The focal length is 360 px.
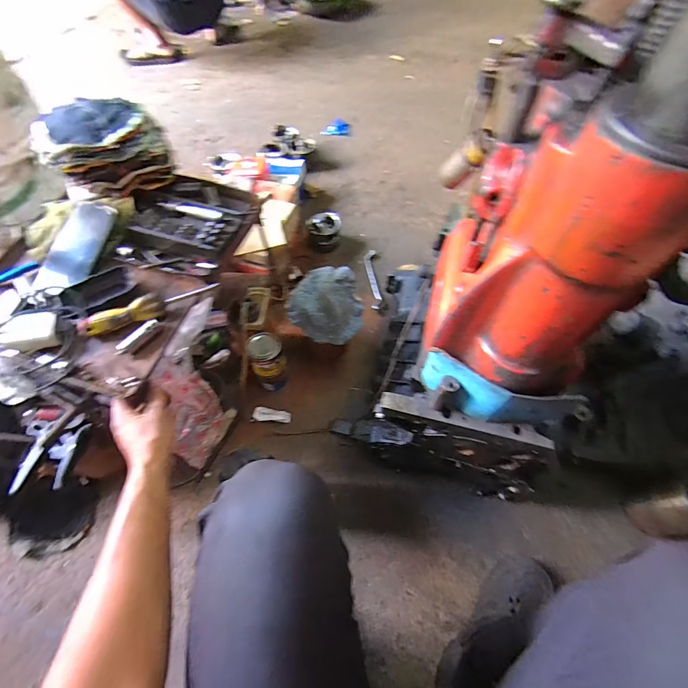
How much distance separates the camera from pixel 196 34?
5.638 feet

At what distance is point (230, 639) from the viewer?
30.1cm

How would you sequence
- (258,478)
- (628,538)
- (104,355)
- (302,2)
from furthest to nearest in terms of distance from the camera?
(302,2)
(628,538)
(104,355)
(258,478)

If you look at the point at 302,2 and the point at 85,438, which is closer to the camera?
the point at 85,438

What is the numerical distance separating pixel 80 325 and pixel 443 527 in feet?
2.34

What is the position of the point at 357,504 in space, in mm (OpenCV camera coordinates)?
(27, 324, 720)

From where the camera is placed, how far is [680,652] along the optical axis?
28.7cm

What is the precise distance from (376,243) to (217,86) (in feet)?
4.01

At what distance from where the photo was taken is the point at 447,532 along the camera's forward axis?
0.70m

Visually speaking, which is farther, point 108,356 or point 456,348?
point 108,356

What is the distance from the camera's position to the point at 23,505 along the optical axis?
2.398ft

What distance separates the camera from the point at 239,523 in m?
0.32

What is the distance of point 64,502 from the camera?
74.0 cm

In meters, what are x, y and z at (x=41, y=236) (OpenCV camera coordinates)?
(-0.511, -0.182, 0.605)

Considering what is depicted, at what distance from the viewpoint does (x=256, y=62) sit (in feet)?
5.83

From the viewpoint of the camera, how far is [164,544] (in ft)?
1.30

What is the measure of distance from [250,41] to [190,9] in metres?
0.30

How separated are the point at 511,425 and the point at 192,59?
216.2 centimetres

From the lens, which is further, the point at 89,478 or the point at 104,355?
the point at 89,478

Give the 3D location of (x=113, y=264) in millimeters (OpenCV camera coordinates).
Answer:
(-366, -127, 568)

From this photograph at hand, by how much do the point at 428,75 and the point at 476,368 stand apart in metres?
1.76

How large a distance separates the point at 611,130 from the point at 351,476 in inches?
26.93

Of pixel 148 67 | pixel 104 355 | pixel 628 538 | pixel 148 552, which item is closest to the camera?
pixel 148 552
